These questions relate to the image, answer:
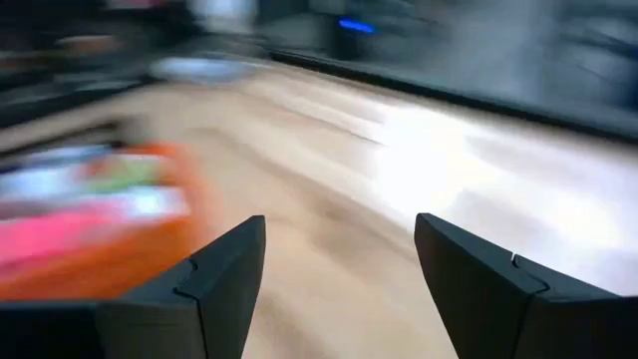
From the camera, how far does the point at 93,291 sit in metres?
0.190

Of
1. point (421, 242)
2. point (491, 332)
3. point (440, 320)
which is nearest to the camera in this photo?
point (491, 332)

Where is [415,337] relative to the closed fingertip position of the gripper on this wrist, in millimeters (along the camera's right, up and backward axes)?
(45, -71, -74)

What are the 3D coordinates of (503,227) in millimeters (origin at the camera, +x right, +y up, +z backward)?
(142, -37, -246)

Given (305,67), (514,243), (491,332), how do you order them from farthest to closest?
(305,67)
(514,243)
(491,332)

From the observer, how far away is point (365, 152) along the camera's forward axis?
0.361m

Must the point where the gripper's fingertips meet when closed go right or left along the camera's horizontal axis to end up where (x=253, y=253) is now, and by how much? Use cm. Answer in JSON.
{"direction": "left", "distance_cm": 2.8}

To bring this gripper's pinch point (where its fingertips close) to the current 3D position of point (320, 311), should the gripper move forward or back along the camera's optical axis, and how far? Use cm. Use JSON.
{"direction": "forward", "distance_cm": 9.3}

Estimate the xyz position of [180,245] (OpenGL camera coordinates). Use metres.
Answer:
(-0.089, -0.043, -0.210)

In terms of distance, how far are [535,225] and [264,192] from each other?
8.98 inches

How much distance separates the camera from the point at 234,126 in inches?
17.90

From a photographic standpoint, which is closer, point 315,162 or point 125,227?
point 125,227

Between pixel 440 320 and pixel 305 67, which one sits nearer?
pixel 440 320

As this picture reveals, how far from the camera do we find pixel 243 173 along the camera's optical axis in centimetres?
34.7

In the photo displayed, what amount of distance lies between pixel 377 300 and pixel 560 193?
7.48 inches

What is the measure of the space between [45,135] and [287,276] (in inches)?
19.65

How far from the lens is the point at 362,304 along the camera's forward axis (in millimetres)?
204

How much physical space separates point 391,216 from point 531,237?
10.2cm

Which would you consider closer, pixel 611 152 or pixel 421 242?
pixel 421 242

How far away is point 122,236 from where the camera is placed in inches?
7.51

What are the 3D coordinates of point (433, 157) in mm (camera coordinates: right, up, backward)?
(120, 24, -339)

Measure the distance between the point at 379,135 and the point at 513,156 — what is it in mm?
143

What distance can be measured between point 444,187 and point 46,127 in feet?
1.999

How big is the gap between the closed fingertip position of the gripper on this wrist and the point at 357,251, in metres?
0.137

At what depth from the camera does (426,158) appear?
1.110 feet

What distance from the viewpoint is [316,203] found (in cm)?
29.3

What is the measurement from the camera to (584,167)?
11.74 inches
